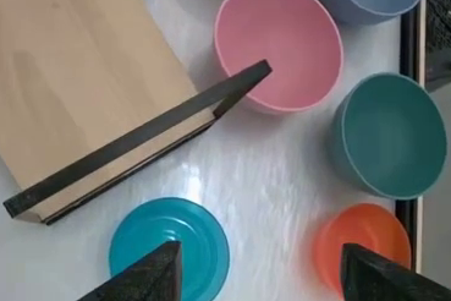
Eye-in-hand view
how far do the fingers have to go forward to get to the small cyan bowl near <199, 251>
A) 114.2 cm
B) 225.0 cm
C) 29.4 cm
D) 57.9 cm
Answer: C
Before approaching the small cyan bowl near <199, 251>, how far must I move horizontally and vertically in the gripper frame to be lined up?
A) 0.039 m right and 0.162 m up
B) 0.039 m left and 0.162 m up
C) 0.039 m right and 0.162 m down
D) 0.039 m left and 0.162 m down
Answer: D
